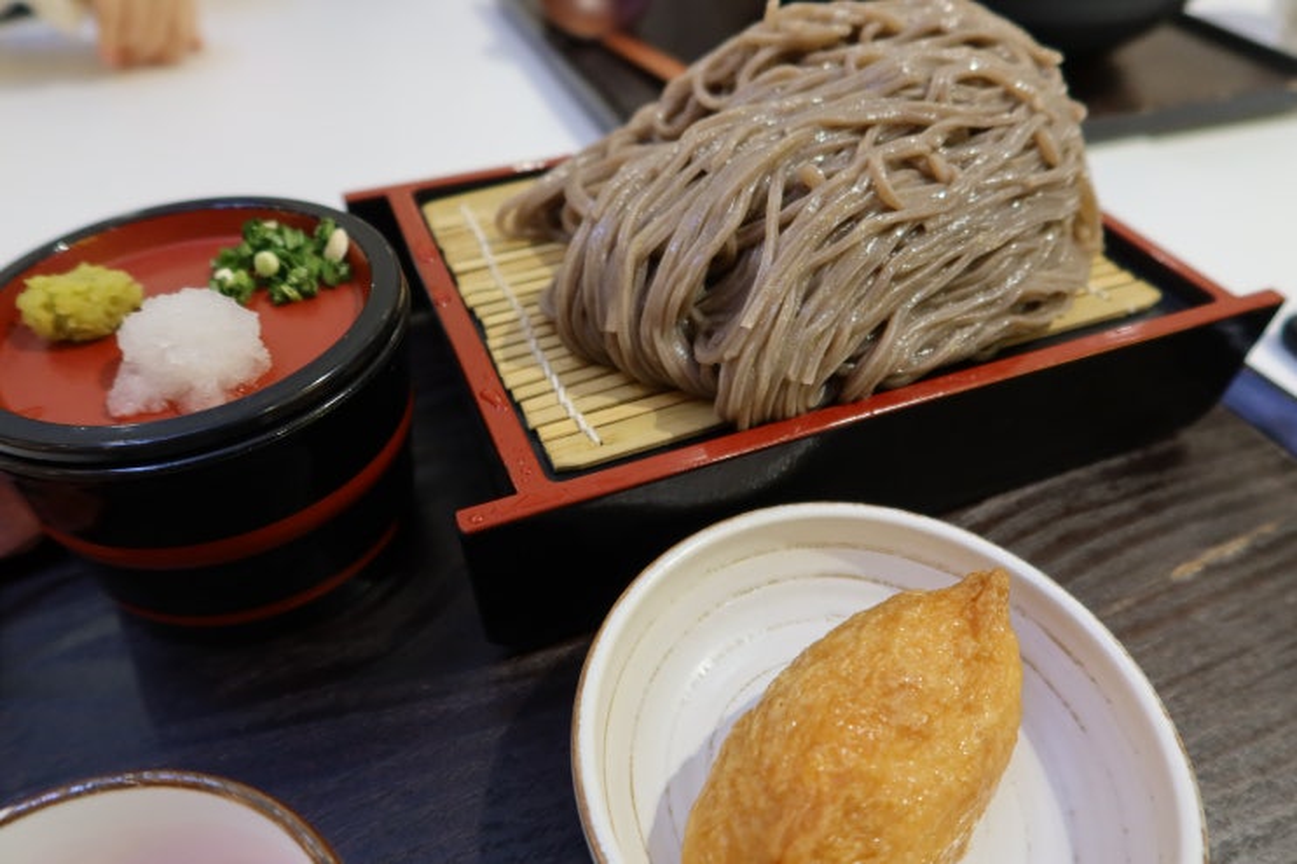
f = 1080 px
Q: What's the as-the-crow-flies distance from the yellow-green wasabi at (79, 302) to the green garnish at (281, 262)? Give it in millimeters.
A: 41 mm
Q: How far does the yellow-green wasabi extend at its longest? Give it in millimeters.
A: 26 mm
